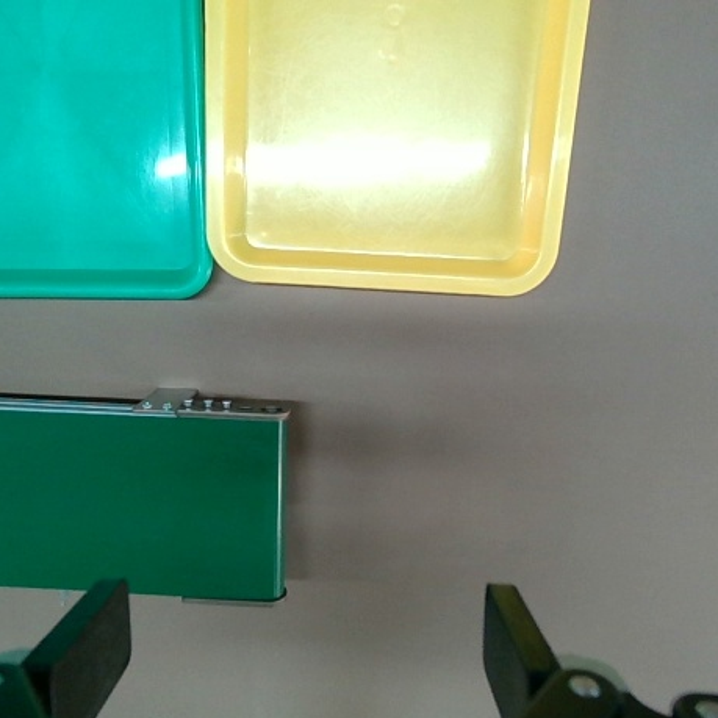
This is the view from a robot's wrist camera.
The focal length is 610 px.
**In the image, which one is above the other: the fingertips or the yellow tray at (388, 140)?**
the yellow tray at (388, 140)

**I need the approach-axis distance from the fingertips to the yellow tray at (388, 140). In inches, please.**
approximately 12.7 in

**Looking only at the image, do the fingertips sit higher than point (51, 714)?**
yes

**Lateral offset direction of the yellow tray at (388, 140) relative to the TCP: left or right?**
right

